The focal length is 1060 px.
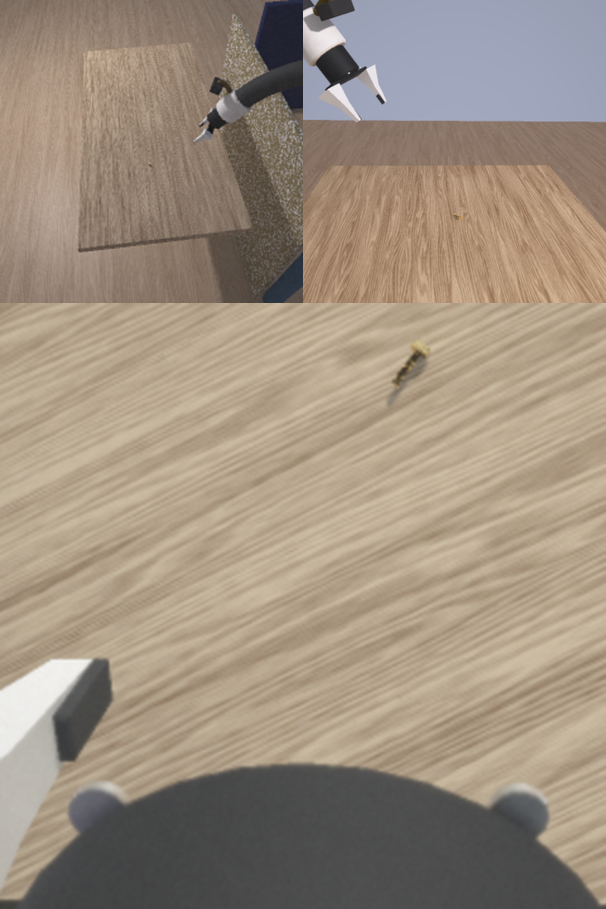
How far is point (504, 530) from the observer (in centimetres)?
36.2

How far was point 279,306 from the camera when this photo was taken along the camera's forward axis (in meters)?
0.411

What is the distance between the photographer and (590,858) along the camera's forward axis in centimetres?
32.8

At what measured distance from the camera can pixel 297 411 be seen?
39.7 centimetres

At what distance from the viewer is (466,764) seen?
0.346 meters

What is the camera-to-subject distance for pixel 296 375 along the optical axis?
1.316 ft

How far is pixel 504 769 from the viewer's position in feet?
1.123

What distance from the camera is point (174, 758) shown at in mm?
377

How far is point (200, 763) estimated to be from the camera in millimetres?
374
